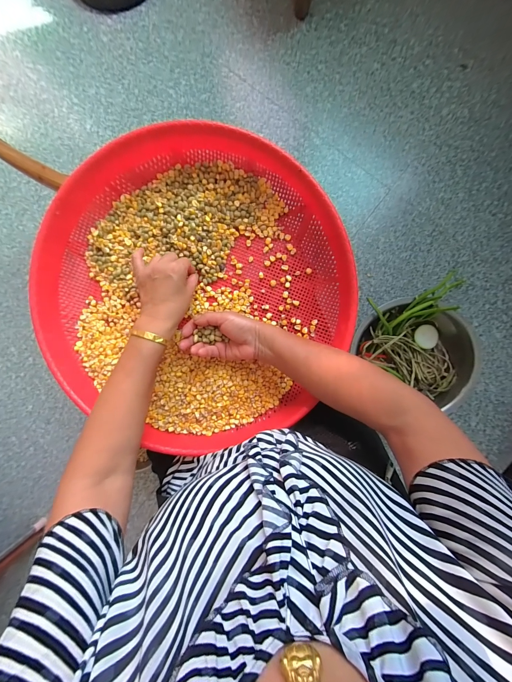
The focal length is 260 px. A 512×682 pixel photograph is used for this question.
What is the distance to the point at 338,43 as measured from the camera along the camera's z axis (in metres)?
0.782

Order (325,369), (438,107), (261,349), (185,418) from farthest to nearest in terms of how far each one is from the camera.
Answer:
(438,107), (185,418), (261,349), (325,369)

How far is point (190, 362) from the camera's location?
432mm

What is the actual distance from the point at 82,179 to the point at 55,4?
100.6 cm

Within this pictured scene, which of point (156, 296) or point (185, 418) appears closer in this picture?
point (156, 296)

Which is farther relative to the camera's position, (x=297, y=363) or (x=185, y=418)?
(x=185, y=418)

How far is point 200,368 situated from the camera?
17.05 inches

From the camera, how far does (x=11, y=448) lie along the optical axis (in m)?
0.908

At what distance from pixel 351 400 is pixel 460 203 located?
0.814 meters

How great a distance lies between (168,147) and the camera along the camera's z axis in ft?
1.293

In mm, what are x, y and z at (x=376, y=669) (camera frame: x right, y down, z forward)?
(65, 177, 143)

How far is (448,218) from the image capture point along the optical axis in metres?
0.784

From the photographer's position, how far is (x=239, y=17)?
0.792 meters

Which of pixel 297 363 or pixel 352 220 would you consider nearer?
pixel 297 363

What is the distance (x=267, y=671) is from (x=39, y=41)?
4.955ft

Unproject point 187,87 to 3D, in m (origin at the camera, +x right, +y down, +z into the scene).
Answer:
(-0.214, -0.791, 0.825)

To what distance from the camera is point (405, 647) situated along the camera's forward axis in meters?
0.148

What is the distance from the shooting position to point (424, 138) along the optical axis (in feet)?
2.550

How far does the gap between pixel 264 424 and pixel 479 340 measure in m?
0.770

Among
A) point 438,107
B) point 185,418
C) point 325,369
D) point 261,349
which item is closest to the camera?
point 325,369

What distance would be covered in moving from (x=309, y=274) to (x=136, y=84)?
94.0cm

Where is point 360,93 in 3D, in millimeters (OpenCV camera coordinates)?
(313, -742, 793)

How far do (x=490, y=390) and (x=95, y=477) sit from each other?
3.340ft
